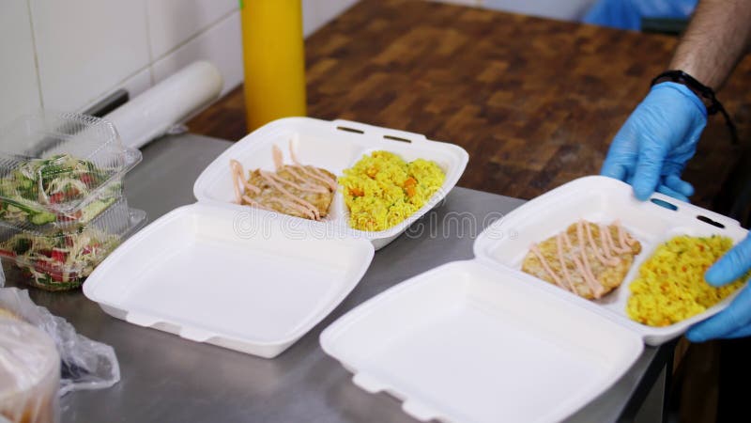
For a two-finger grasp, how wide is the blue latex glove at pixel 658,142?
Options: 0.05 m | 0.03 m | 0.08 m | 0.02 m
0.08 m

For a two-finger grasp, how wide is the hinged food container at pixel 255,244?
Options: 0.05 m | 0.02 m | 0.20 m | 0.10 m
0.20 m

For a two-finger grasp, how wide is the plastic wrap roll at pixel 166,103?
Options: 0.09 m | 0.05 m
0.05 m

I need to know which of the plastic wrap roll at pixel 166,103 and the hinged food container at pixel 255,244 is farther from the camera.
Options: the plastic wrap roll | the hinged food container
the plastic wrap roll

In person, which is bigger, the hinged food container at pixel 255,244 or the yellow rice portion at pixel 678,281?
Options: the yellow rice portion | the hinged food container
the hinged food container

